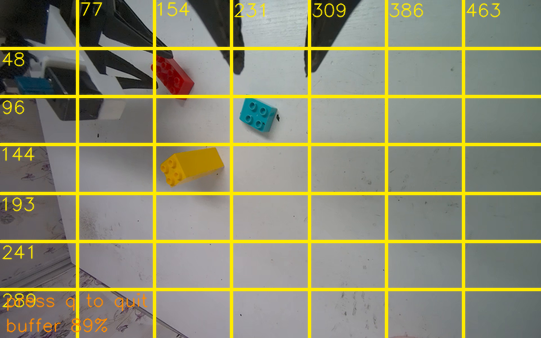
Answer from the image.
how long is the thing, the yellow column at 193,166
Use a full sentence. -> Along its longest axis, the yellow column at 193,166 measures 8.1 centimetres.
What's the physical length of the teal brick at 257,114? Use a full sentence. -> At full length, the teal brick at 257,114 measures close to 4.6 centimetres.
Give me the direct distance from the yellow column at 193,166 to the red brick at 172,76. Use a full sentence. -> The red brick at 172,76 lies at a distance from the yellow column at 193,166 of about 14.0 centimetres.
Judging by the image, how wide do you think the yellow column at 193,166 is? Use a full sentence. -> Width-wise, the yellow column at 193,166 comes in at 3.7 centimetres.
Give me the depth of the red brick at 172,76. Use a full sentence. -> The red brick at 172,76 lies at roughly 28.6 centimetres from the camera.
